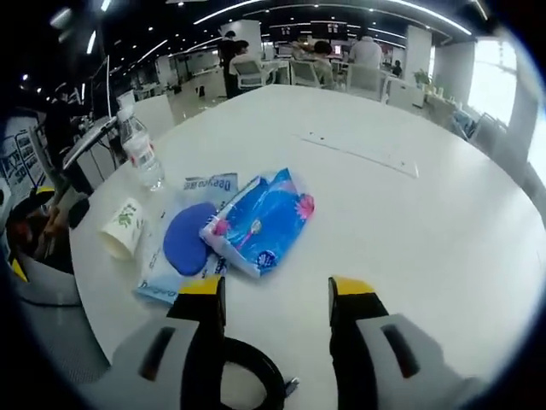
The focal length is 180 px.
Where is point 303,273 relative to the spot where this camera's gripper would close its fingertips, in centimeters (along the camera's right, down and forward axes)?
(2.0, 2.7, 6.3)

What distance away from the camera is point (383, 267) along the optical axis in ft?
0.599

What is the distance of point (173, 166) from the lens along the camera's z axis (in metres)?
0.361

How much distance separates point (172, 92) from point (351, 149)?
19.756 feet

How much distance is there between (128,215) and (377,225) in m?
0.364

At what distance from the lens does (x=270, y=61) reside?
2.398 meters

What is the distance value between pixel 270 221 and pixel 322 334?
0.144 meters

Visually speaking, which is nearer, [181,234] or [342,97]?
[181,234]

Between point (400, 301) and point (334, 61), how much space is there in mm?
3102

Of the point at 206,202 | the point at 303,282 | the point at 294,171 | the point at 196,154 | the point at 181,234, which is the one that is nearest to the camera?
the point at 303,282

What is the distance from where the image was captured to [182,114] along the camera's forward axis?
3.132 metres

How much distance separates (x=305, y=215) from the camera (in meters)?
0.234

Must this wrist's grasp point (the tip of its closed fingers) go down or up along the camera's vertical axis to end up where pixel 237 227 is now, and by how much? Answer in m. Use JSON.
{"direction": "up", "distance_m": 0.028}

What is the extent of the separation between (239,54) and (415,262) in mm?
3347

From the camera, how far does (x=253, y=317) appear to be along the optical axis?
15.9cm

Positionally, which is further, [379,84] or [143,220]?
[379,84]

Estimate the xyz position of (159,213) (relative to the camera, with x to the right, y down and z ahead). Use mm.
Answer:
(-204, 20, 265)

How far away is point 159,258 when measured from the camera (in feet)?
0.645

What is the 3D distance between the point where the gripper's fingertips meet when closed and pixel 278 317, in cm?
7.2

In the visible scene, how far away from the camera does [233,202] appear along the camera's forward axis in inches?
9.84

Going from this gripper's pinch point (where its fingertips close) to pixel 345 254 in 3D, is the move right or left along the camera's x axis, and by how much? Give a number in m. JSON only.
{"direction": "right", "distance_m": 0.073}

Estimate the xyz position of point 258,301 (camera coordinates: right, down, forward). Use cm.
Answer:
(-1.8, 10.7, 17.1)

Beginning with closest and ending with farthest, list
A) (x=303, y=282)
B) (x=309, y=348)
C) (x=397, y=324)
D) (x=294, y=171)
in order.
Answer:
1. (x=397, y=324)
2. (x=309, y=348)
3. (x=303, y=282)
4. (x=294, y=171)

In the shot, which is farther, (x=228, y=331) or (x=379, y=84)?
(x=379, y=84)

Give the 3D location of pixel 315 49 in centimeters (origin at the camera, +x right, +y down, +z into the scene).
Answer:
(46.3, -178.8, 152.4)

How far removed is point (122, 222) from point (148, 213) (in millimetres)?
85

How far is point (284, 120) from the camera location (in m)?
0.487
